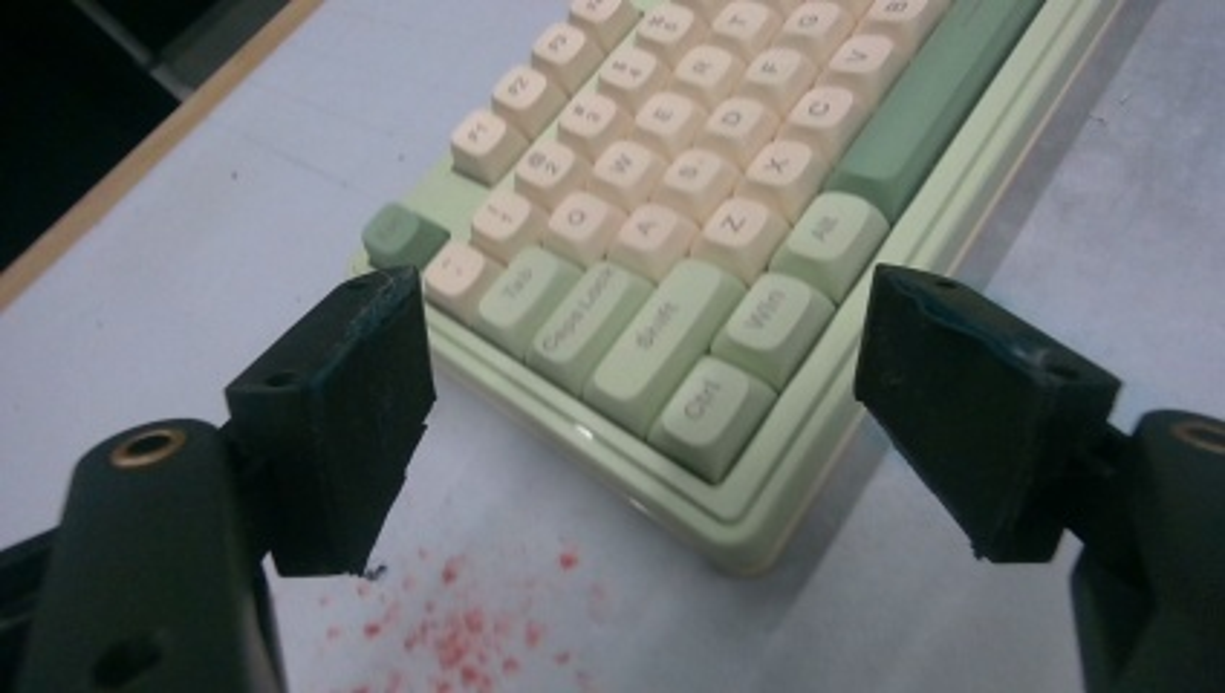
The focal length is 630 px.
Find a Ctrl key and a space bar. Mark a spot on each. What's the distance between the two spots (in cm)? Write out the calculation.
Ctrl key: at (720, 402), depth ≈ 12.3 cm
Space bar: at (899, 145), depth ≈ 13.9 cm
Offset in the image plane ≈ 7.0 cm
Depth offset = 13.9 - 12.3 = 1.6 cm
Straight-line distance = sqrt(offset in the image plane^2 + depth offset^2) = sqrt(7.0^2 + 1.6^2) = 7.2 cm
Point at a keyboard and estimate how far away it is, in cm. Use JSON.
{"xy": [717, 151], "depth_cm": 15.7}
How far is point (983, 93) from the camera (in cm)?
14.7
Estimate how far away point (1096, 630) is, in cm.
6.5
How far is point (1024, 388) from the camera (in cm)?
7.3
